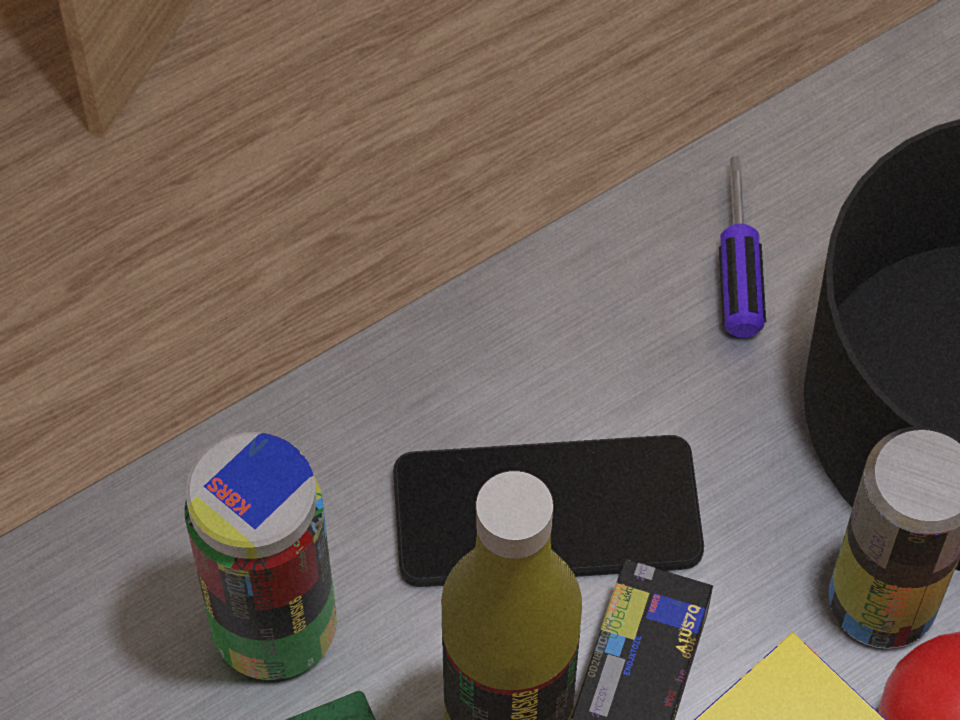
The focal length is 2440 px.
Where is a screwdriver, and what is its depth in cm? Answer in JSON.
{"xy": [741, 268], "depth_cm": 125.6}
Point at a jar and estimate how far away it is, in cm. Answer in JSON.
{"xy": [261, 555], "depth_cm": 104.6}
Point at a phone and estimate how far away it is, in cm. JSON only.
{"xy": [587, 489], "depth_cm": 120.7}
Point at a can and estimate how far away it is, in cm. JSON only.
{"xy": [900, 539], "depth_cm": 107.1}
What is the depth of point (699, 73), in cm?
210.5
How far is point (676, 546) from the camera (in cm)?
119.2
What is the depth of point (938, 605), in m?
1.15
